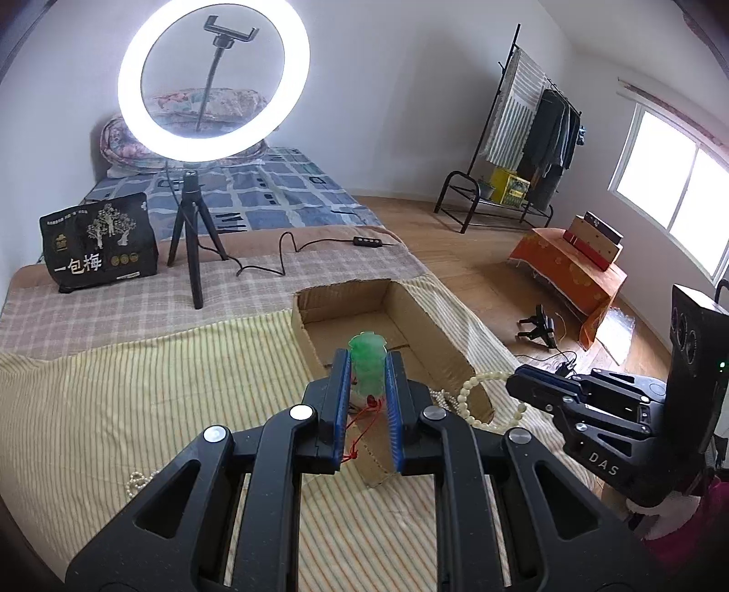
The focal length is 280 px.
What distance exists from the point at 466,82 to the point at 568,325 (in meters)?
1.850

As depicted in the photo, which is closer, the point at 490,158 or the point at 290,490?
the point at 290,490

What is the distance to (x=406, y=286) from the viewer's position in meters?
0.547

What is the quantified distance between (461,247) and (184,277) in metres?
1.553

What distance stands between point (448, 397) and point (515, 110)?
206.7cm

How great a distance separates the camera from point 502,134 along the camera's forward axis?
1605 mm

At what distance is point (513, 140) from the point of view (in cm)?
169.5

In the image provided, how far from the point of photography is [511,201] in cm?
205.1

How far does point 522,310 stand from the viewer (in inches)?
49.38

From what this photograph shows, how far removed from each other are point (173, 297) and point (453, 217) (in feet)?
6.160

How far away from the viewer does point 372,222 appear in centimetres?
81.6

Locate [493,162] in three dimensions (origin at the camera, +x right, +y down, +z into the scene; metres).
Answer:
(0.933, -0.913, 1.751)

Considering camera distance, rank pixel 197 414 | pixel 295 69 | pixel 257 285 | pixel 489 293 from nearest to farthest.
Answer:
1. pixel 197 414
2. pixel 295 69
3. pixel 257 285
4. pixel 489 293

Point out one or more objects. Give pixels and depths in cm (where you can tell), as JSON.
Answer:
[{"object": "green jade pendant", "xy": [367, 360], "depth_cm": 12.1}, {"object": "bracelet", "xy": [483, 396]}, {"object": "open cardboard box", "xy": [424, 333], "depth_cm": 39.6}]

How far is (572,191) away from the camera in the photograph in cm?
229.9

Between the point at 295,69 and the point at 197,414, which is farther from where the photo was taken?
the point at 295,69

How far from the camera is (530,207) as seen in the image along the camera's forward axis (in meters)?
2.193

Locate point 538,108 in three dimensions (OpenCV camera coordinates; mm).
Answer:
(1378, -1429, 1584)
